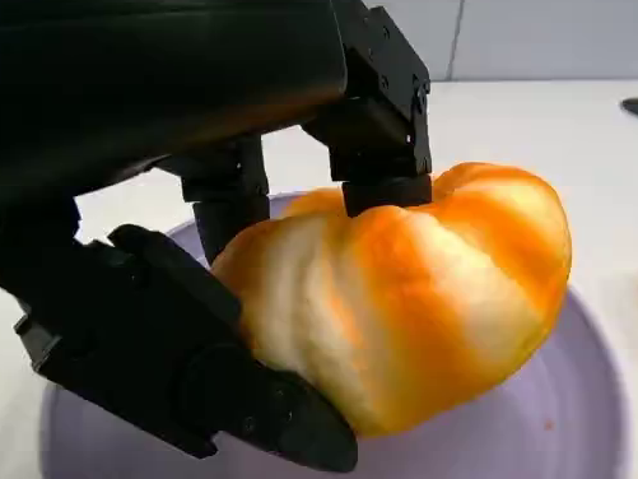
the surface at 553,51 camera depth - 437 millimetres
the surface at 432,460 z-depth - 168 millimetres
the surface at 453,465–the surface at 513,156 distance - 239 millimetres
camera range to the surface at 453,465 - 165 millimetres
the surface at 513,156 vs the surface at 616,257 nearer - the surface at 616,257
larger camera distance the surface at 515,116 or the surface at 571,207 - the surface at 515,116
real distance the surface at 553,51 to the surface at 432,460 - 405 millimetres
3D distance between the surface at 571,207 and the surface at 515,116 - 128 millimetres
